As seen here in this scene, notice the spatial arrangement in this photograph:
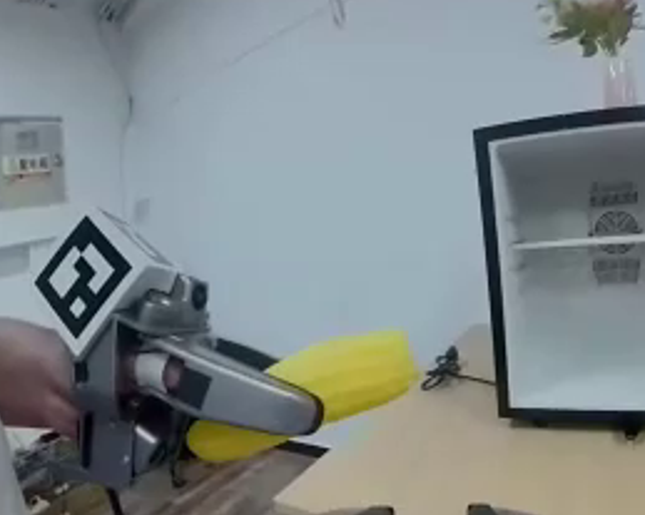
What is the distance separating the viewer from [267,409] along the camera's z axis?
19.6cm

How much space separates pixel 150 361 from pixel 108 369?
23 mm

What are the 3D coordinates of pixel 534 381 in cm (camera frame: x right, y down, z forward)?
(35.3, 20.8, 54.3)

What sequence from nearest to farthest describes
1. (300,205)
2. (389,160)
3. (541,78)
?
1. (541,78)
2. (389,160)
3. (300,205)

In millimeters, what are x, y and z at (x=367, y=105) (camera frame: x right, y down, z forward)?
(156, -597, 1463)

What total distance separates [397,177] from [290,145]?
21.88 inches

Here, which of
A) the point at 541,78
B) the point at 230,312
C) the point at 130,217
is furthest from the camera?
the point at 130,217

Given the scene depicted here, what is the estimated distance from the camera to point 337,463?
558 millimetres

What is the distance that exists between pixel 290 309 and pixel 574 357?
4.465 feet

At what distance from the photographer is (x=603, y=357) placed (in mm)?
565

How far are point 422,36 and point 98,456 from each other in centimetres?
152.2

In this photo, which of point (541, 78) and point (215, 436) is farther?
point (541, 78)

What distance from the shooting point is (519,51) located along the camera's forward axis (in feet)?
3.579

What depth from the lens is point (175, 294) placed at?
0.251 metres

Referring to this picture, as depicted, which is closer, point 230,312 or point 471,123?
point 471,123

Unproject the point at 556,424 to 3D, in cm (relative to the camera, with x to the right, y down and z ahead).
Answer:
(37.5, 27.1, 49.3)

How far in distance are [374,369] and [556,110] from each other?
121.3cm

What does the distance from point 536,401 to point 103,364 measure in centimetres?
56.7

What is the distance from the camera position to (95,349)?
0.648 ft

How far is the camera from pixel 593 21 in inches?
19.67

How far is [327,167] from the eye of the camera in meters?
1.598

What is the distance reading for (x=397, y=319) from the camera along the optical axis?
1.454 metres

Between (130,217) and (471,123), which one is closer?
(471,123)
